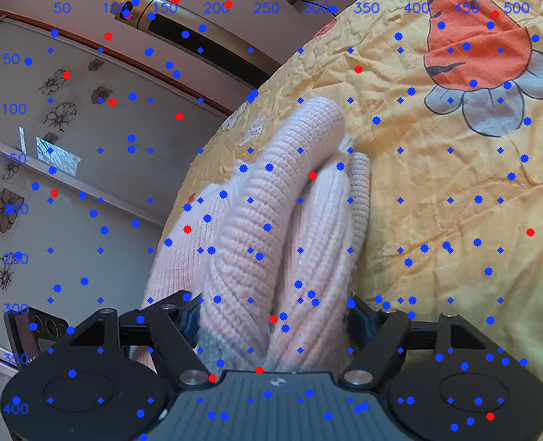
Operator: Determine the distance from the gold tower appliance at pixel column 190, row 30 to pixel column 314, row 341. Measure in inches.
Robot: about 34.1 inches
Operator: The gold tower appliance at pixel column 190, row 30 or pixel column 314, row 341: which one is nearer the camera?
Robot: pixel column 314, row 341
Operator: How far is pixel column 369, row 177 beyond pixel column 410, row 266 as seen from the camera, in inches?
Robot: about 1.9 inches
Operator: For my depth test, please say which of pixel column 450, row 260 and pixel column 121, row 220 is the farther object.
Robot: pixel column 121, row 220
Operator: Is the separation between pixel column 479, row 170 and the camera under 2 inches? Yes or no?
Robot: no
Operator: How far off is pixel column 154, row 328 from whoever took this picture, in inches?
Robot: about 3.0 inches
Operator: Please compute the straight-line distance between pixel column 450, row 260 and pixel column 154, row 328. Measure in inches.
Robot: about 4.8 inches
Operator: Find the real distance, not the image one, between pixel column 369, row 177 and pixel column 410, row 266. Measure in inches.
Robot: about 2.7 inches
